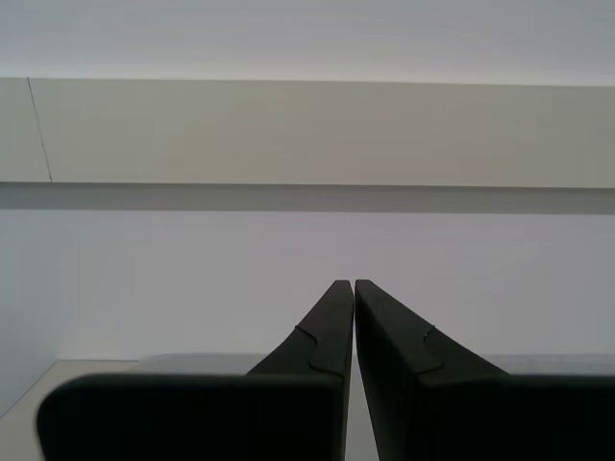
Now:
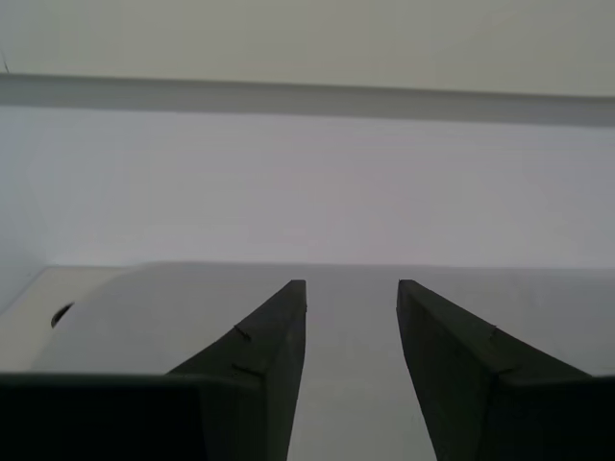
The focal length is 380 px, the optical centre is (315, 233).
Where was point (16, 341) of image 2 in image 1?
[20, 441]
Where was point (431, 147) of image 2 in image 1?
[437, 236]
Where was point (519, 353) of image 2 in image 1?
on the gripper
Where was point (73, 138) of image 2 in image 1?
[102, 235]
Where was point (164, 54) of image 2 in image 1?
[191, 161]
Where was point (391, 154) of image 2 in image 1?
[399, 243]
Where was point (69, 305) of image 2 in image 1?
hidden
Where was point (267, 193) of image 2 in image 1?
[280, 283]
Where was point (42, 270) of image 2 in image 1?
[56, 362]
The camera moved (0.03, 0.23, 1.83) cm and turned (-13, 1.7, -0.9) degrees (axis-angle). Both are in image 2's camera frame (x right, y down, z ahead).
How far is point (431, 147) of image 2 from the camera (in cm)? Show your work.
Same point in image 1: (437, 236)
Lens distortion: small
With the camera's turn undone = (437, 236) rotated by (13, -1.7, 0.9) degrees = (428, 151)
Disparity in y = 151 - 147 = 4 px, too small to triangulate
Estimated depth ≈ 52.9 cm
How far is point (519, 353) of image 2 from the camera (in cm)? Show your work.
Same point in image 1: it moves with the camera, so can't triangulate
Estimated depth ≈ 6.3 cm
